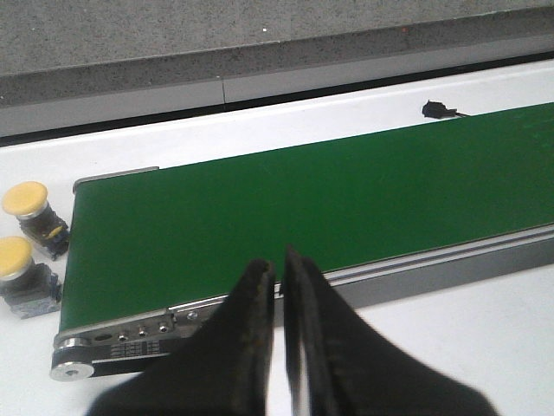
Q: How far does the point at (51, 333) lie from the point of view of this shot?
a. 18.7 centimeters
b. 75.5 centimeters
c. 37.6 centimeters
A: c.
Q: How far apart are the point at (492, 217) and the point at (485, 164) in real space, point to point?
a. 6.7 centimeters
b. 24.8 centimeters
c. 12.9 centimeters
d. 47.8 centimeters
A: a.
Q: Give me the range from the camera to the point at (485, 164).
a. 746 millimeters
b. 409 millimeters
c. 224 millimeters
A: b.
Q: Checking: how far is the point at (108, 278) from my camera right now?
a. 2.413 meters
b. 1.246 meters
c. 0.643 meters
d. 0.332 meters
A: d.
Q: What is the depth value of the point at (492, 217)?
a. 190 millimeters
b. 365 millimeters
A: b.
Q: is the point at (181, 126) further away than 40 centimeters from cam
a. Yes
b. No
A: a.
